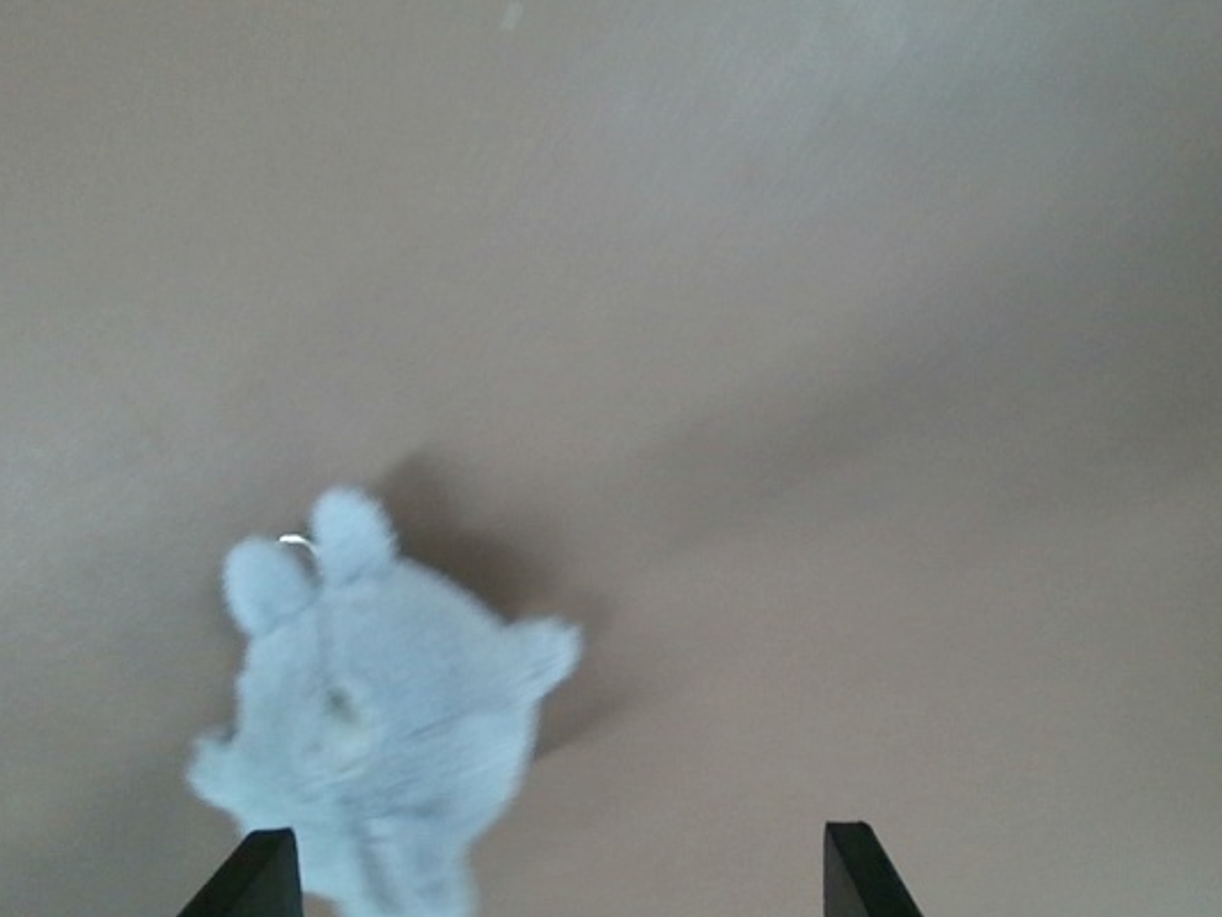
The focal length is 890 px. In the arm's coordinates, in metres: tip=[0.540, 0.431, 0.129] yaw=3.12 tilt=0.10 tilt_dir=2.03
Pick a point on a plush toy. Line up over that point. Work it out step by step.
Plush toy: pixel (379, 741)
Where the gripper would land: (565, 632)
Gap right in the picture ≈ -0.054 m
Gap up in the picture ≈ -0.022 m
Picture right, in the arm's axes = (cos(yaw), sin(yaw)) = (cos(3.12), sin(3.12)) = (-1.000, 0.022)
Picture up, in the arm's axes = (-sin(yaw), cos(yaw)) = (-0.022, -1.000)
Move = gap right · picture right + gap up · picture up = -0.054 · (-1.000, 0.022) + (-0.022) · (-0.022, -1.000) = (0.054, 0.021) m
New position = tip + move = (0.540, 0.431) + (0.054, 0.021) = (0.594, 0.452) m
Distance to move = √(0.054² + 0.021²) = 0.058 m
Lined up to begin with (within 0.02 m)? 0.058 ≥ 0.02, so no
